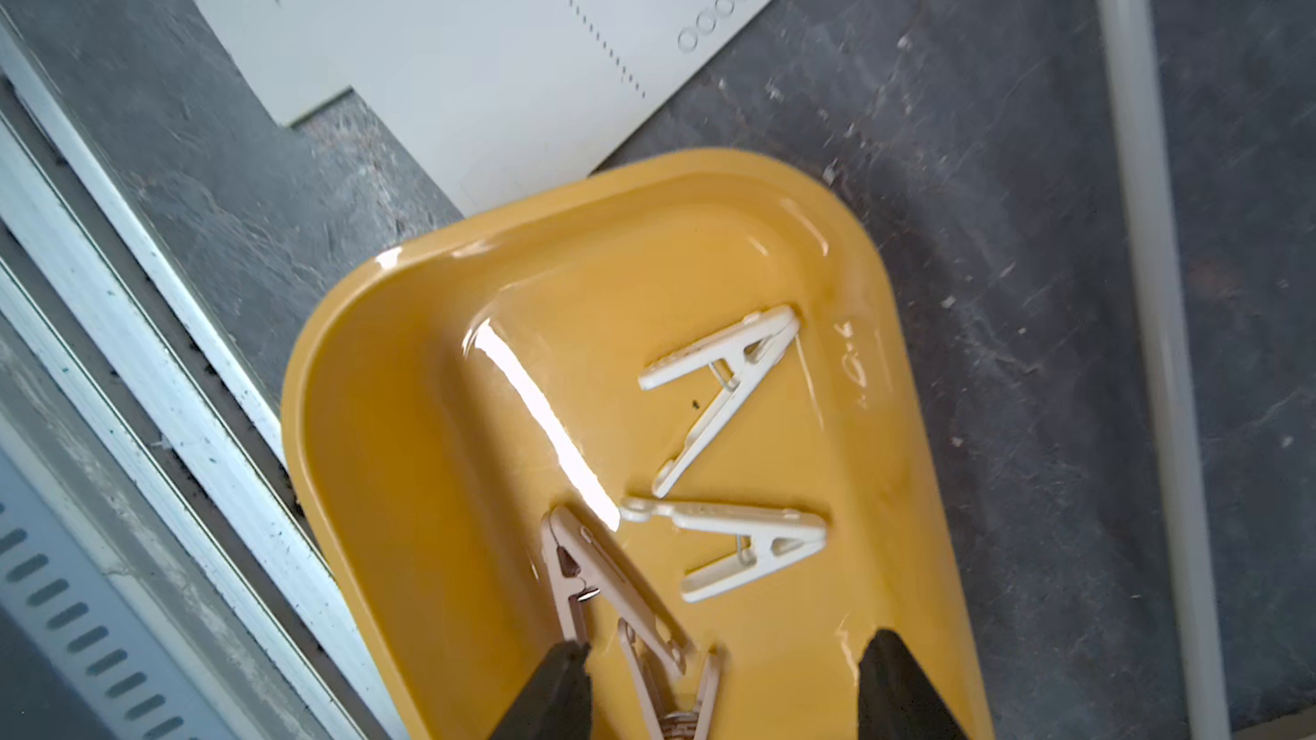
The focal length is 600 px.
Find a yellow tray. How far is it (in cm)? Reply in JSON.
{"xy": [469, 410], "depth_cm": 22.0}
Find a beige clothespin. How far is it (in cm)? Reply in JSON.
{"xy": [678, 731], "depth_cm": 24.9}
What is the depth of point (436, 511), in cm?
20.5
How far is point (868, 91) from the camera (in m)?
0.21
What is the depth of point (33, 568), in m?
0.23
